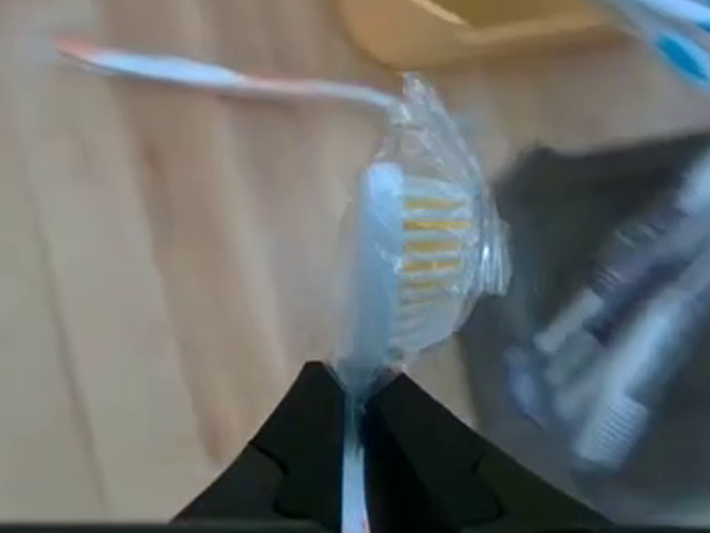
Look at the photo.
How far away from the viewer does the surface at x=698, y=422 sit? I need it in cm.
Approximately 29.1cm

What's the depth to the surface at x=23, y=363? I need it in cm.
Approximately 25.7cm

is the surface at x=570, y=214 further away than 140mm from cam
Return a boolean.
True

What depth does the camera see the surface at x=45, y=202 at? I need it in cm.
Approximately 26.7cm

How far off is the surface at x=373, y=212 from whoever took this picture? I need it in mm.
Approximately 79mm

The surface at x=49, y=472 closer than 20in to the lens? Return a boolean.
True

